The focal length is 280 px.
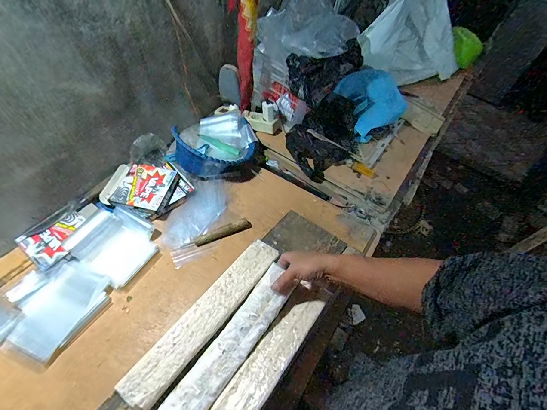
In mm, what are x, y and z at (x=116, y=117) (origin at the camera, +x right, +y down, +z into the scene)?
(-405, -225, 726)

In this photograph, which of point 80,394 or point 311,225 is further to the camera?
point 311,225

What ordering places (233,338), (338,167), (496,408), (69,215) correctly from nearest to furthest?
(496,408) → (233,338) → (69,215) → (338,167)

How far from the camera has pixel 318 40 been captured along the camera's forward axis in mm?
847

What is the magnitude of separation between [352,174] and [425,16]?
693 mm

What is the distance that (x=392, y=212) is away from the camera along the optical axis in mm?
809

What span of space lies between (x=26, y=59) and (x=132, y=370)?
594 mm

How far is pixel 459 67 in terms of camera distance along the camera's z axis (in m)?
1.23

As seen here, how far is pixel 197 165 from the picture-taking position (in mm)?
836

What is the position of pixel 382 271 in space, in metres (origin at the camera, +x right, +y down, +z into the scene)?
(0.181, 0.110, 0.468)

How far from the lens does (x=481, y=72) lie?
3.556ft

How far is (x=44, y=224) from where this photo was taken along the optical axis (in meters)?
0.72

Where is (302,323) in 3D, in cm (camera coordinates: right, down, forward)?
(5.5, 22.4, 53.2)

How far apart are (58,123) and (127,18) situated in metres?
0.28

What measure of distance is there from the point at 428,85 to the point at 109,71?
1.21 meters

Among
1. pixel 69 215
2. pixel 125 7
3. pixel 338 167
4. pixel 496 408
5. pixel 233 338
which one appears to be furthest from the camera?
pixel 338 167

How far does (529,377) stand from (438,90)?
133.5 cm

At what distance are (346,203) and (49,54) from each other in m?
0.77

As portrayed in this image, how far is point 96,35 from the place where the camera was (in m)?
0.59

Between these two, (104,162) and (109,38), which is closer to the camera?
(109,38)

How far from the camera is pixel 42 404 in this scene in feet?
1.68

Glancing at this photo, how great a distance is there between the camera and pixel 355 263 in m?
0.48

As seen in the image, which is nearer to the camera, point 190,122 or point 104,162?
point 104,162
